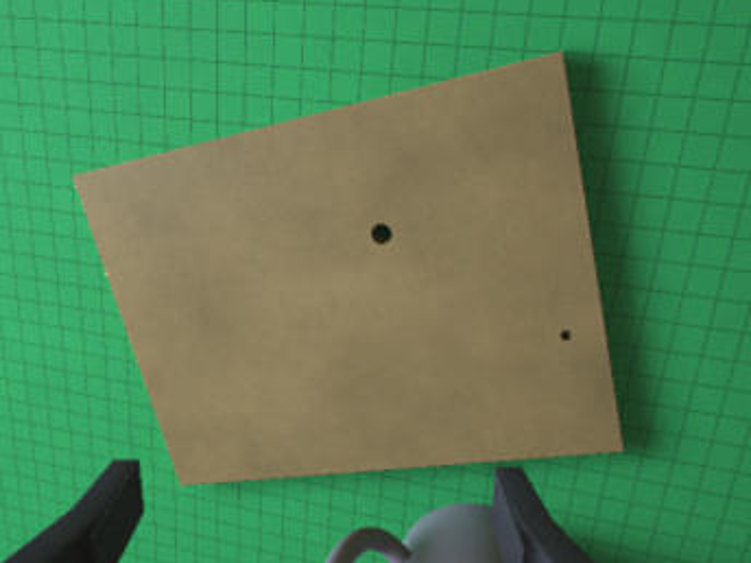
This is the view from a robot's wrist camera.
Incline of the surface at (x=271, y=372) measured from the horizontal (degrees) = 0
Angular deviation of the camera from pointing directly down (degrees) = 21
